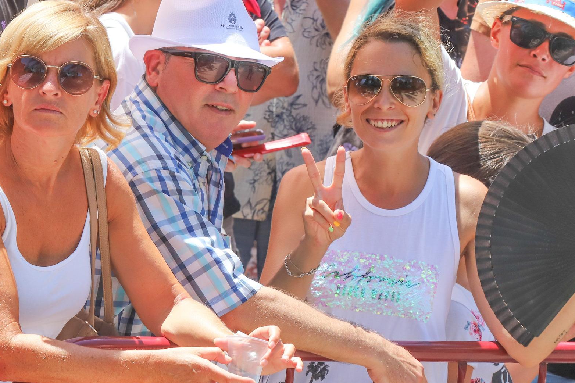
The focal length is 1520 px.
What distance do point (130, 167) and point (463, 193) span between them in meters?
1.41

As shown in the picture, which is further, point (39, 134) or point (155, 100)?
point (155, 100)

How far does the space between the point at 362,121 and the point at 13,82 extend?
173 centimetres

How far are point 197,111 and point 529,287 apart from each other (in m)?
1.37

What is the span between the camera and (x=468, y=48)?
8424mm

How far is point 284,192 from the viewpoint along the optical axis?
18.7 ft

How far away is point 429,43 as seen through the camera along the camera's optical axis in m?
5.88

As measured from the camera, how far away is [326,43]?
9.01m

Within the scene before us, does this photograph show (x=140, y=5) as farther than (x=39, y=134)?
Yes

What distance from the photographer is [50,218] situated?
14.6 feet

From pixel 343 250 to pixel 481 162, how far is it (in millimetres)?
943

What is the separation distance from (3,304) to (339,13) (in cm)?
489

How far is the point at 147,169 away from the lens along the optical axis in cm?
494

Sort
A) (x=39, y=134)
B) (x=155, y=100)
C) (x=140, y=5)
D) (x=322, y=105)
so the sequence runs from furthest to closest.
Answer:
1. (x=322, y=105)
2. (x=140, y=5)
3. (x=155, y=100)
4. (x=39, y=134)

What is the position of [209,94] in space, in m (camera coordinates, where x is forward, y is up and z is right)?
(5.48, 0.35, -0.28)

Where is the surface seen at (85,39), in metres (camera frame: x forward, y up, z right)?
(4.54, 0.45, -0.61)

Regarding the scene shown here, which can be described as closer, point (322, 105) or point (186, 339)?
point (186, 339)

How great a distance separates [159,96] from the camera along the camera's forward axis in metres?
5.53

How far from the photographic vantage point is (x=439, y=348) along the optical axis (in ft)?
15.6

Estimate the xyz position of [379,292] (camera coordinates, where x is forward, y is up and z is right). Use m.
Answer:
(5.32, -0.35, 0.32)

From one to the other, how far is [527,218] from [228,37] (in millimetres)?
1423

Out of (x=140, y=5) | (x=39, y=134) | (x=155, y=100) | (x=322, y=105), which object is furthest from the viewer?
(x=322, y=105)

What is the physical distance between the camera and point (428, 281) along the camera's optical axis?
5.36 meters
